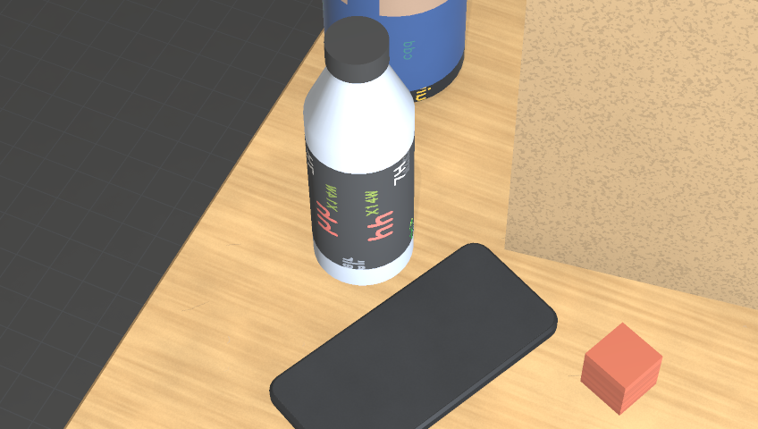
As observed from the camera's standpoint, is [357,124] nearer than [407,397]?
Yes

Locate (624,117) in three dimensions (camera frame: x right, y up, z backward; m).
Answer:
(0.114, 0.045, -0.753)

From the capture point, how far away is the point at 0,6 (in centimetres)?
195.2

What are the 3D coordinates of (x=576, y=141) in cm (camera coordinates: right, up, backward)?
(9.5, 3.5, -77.7)

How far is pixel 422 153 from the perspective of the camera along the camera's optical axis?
2.968ft

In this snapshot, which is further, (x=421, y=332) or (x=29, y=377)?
(x=29, y=377)

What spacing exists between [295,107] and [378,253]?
0.436 feet

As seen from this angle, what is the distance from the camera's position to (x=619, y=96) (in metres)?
0.742

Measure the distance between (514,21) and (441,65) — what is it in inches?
3.15

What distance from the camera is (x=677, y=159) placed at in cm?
76.5

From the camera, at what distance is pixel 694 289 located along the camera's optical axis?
84.3 cm

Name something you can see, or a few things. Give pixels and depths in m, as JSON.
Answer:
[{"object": "bottle", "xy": [360, 156], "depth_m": 0.764}]

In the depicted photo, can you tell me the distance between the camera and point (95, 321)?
66.41 inches

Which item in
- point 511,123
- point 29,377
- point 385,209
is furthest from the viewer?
point 29,377

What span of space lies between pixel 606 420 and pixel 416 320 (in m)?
0.108

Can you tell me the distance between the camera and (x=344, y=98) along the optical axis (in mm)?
748

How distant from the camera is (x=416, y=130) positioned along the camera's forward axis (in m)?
0.914

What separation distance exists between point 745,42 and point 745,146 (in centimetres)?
6.8
